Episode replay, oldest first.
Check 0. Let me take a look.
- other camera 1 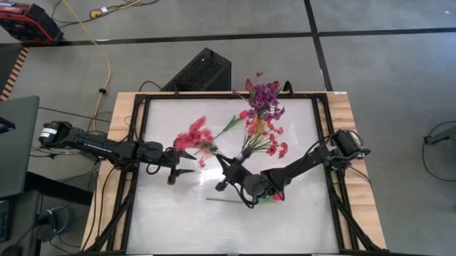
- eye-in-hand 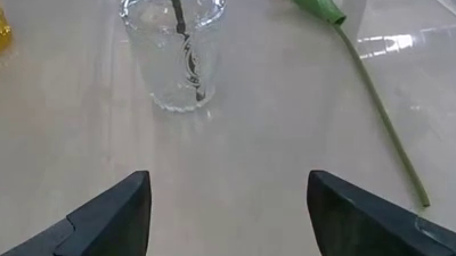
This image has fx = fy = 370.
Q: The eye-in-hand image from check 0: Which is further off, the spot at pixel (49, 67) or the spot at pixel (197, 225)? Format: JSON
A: {"value": "spot at pixel (49, 67)"}
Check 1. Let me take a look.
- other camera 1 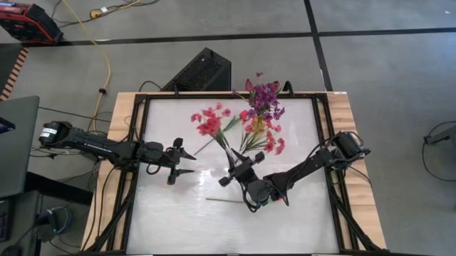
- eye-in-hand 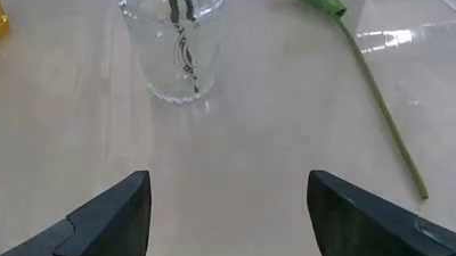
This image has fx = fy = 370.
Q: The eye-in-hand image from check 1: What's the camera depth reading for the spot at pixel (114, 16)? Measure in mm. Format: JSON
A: {"value_mm": 366}
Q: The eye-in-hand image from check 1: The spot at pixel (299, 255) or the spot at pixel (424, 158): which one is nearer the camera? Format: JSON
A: {"value": "spot at pixel (299, 255)"}
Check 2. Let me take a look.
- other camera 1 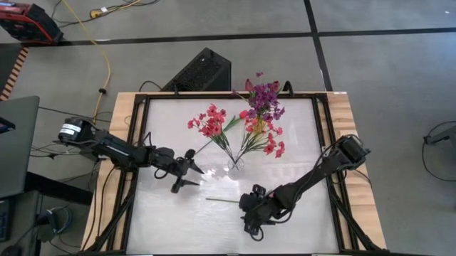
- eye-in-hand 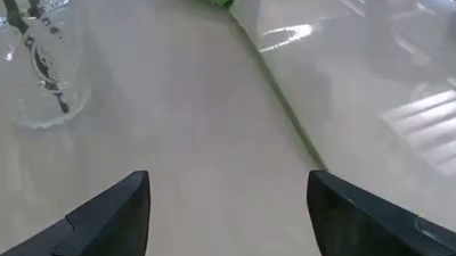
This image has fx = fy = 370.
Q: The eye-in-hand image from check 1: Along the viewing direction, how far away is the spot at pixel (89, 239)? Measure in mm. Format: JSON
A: {"value_mm": 65}
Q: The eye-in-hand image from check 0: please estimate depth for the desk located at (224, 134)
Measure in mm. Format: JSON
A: {"value_mm": 271}
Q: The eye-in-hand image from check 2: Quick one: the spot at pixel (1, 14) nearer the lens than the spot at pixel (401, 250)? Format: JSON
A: {"value": false}
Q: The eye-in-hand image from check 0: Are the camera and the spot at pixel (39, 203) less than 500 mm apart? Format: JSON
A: {"value": true}
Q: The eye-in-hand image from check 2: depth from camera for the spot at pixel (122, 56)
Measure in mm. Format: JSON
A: {"value_mm": 272}
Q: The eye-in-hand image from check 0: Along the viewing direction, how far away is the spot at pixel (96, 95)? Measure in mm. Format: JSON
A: {"value_mm": 299}
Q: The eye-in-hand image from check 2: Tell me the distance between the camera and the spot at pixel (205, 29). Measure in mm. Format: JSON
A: {"value_mm": 301}
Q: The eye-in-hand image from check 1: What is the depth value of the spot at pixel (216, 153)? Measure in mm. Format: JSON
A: {"value_mm": 253}
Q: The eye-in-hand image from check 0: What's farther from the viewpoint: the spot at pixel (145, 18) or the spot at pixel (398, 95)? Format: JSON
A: {"value": "spot at pixel (398, 95)"}
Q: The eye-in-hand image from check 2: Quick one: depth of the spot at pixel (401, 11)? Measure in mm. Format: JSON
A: {"value_mm": 332}
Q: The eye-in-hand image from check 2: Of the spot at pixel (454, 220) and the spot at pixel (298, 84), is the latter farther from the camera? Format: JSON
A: {"value": true}
